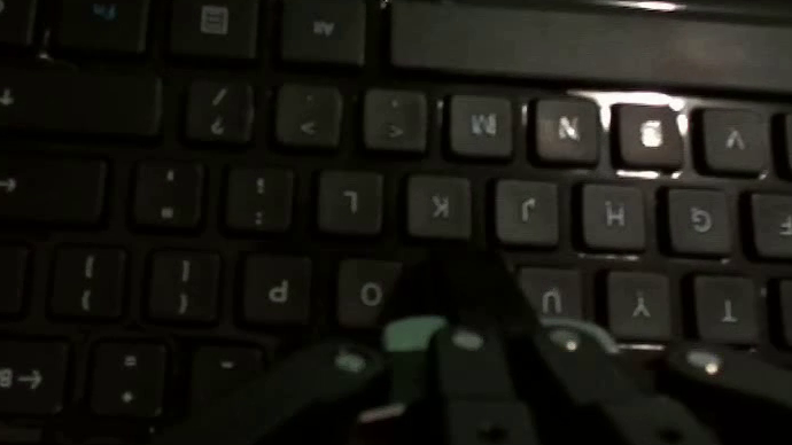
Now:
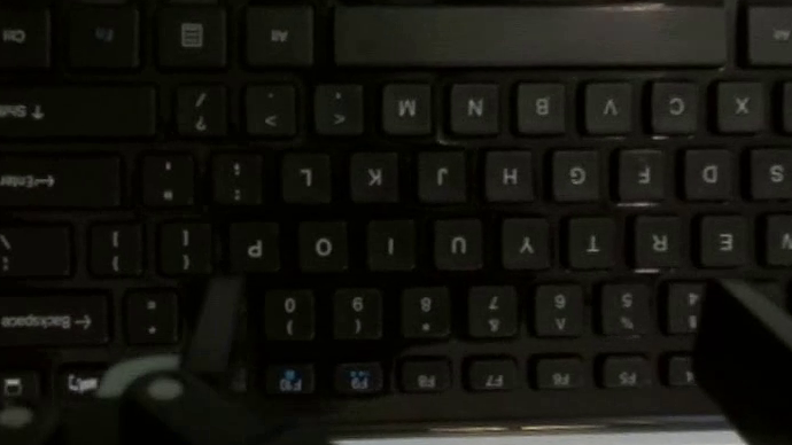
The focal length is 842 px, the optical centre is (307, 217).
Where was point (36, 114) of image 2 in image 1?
[3, 98]
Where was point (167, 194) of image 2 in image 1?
[165, 212]
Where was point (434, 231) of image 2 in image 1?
[518, 281]
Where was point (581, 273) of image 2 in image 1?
hidden
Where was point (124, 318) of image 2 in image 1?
[89, 377]
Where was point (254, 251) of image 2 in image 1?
[276, 294]
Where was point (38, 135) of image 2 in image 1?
[2, 127]
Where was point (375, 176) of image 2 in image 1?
[441, 205]
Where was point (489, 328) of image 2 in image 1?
hidden
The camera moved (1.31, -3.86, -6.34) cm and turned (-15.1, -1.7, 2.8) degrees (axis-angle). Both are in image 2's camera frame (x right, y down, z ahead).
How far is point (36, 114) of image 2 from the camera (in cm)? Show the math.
Match in image 1: (3, 98)
Lens distortion: small
Without the rotation = (3, 98) rotated by (15.1, 1.7, -2.8) degrees = (-2, -124)
Shift in y = -124 - 114 = -238 px
Pixels from centre = -124 - 217 = -341 px
Depth = (focal length * move down - pixels from centre * move ahead) / shift = (842 * (-3.86) - (-341) * (-6.34)) / (-238) = (-3250.12 - 2161.94) / (-238) = -5412.06 / (-238) = 22.7 cm
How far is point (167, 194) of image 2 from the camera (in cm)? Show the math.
Match in image 1: (165, 212)
Lens distortion: small
Without the rotation = (165, 212) rotated by (15.1, 1.7, -2.8) degrees = (180, -8)
Shift in y = -8 - 194 = -202 px
Pixels from centre = -8 - 217 = -225 px
Depth = (focal length * move down - pixels from centre * move ahead) / shift = (842 * (-3.86) - (-225) * (-6.34)) / (-202) = (-3250.12 - 1426.5) / (-202) = -4676.62 / (-202) = 23.2 cm
